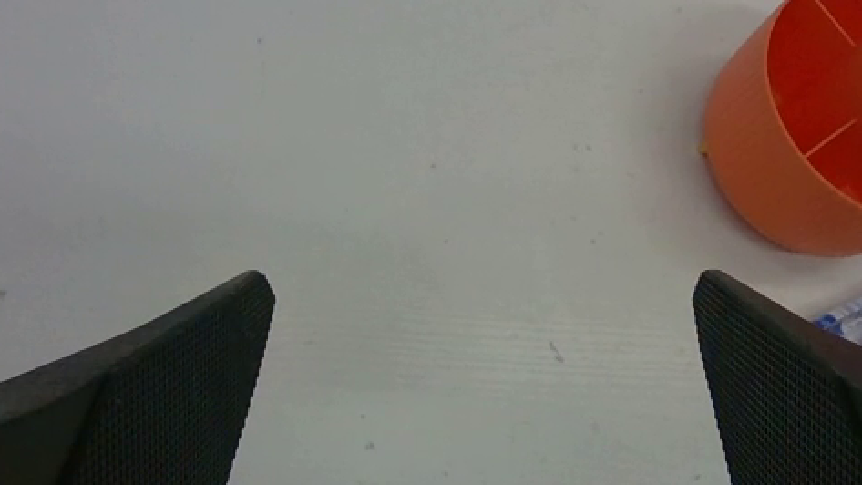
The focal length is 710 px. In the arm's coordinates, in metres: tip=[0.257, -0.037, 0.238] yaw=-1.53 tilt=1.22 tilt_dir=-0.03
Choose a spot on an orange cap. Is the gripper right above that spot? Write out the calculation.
Orange cap: at (859, 132)
Going straight down, the gripper lands at: (403, 414)
Gap right in the image ≈ 0.216 m
Gap up in the image ≈ 0.133 m
Image right, in the arm's axes = (cos(yaw), sin(yaw)) = (cos(-1.53), sin(-1.53)) = (0.041, -0.999)
Image up, in the arm's axes = (-sin(yaw), cos(yaw)) = (0.999, 0.041)
Move = gap right · image right + gap up · image up = 0.216 · (0.041, -0.999) + 0.133 · (0.999, 0.041) = (0.142, -0.210) m
Target = tip + move = (0.257, -0.037) + (0.142, -0.210) = (0.399, -0.247) m
Length of the move = √(0.142² + (-0.210)²) = 0.254 m
Lined up (within 0.02 m)? 0.254 ≥ 0.02, so no
